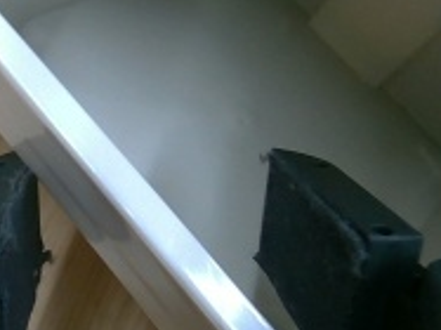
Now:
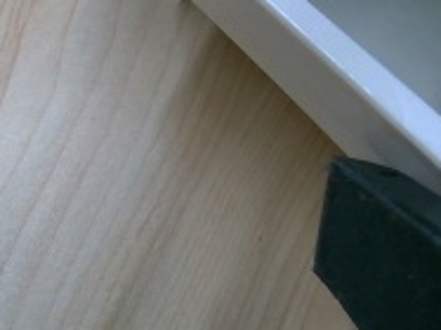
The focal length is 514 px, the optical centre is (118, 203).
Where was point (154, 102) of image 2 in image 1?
out of view
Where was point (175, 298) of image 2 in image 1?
out of view
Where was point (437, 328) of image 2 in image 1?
on the gripper
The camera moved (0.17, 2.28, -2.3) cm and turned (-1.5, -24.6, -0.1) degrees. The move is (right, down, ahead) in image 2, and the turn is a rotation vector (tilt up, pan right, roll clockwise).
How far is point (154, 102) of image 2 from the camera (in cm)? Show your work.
Same point in image 1: out of view, so can't triangulate
Depth by eye: about 16.7 cm
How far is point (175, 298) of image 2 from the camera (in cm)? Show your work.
Same point in image 1: out of view, so can't triangulate
Depth by eye: about 14.0 cm
